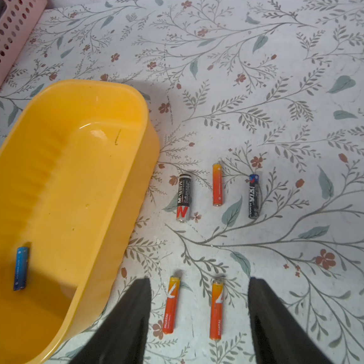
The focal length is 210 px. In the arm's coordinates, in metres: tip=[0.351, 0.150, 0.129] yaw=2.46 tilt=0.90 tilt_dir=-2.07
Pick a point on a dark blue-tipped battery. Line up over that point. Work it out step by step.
Dark blue-tipped battery: pixel (254, 196)
Where the gripper would land: (227, 282)
Offset right in the image ~ 0.033 m
Offset up in the image ~ 0.073 m
Image right, in the arm's axes = (cos(yaw), sin(yaw)) = (cos(2.46), sin(2.46)) = (-0.777, 0.630)
Image up, in the arm's axes = (-sin(yaw), cos(yaw)) = (-0.630, -0.777)
Move = offset right * image right + offset up * image up = 0.033 * (-0.777, 0.630) + 0.073 * (-0.630, -0.777) = (-0.072, -0.036) m
Target = tip + move = (0.351, 0.150) + (-0.072, -0.036) = (0.279, 0.114) m
Length of the move = sqrt((-0.072)**2 + (-0.036)**2) = 0.080 m
Lined up to begin with (within 0.02 m)? 0.080 >= 0.02, so no
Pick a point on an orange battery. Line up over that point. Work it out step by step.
Orange battery: pixel (216, 185)
Where the gripper would land: (227, 282)
Offset right in the image ~ -0.006 m
Offset up in the image ~ 0.088 m
Image right, in the arm's axes = (cos(yaw), sin(yaw)) = (cos(2.46), sin(2.46)) = (-0.777, 0.630)
Image up, in the arm's axes = (-sin(yaw), cos(yaw)) = (-0.630, -0.777)
Move = offset right * image right + offset up * image up = -0.006 * (-0.777, 0.630) + 0.088 * (-0.630, -0.777) = (-0.051, -0.072) m
Target = tip + move = (0.351, 0.150) + (-0.051, -0.072) = (0.300, 0.078) m
Length of the move = sqrt((-0.051)**2 + (-0.072)**2) = 0.088 m
Lined up to begin with (within 0.02 m)? 0.088 >= 0.02, so no
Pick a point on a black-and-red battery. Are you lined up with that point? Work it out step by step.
Black-and-red battery: pixel (183, 197)
Where the gripper would land: (227, 282)
Offset right in the image ~ -0.041 m
Offset up in the image ~ 0.076 m
Image right, in the arm's axes = (cos(yaw), sin(yaw)) = (cos(2.46), sin(2.46)) = (-0.777, 0.630)
Image up, in the arm's axes = (-sin(yaw), cos(yaw)) = (-0.630, -0.777)
Move = offset right * image right + offset up * image up = -0.041 * (-0.777, 0.630) + 0.076 * (-0.630, -0.777) = (-0.016, -0.085) m
Target = tip + move = (0.351, 0.150) + (-0.016, -0.085) = (0.335, 0.065) m
Length of the move = sqrt((-0.016)**2 + (-0.085)**2) = 0.086 m
Lined up (within 0.02 m)? 0.086 >= 0.02, so no
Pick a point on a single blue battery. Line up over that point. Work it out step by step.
Single blue battery: pixel (20, 267)
Where the gripper would land: (227, 282)
Offset right in the image ~ -0.233 m
Offset up in the image ~ 0.011 m
Image right, in the arm's axes = (cos(yaw), sin(yaw)) = (cos(2.46), sin(2.46)) = (-0.777, 0.630)
Image up, in the arm's axes = (-sin(yaw), cos(yaw)) = (-0.630, -0.777)
Move = offset right * image right + offset up * image up = -0.233 * (-0.777, 0.630) + 0.011 * (-0.630, -0.777) = (0.174, -0.155) m
Target = tip + move = (0.351, 0.150) + (0.174, -0.155) = (0.525, -0.005) m
Length of the move = sqrt(0.174**2 + (-0.155)**2) = 0.233 m
Lined up to begin with (within 0.02 m)? 0.233 >= 0.02, so no
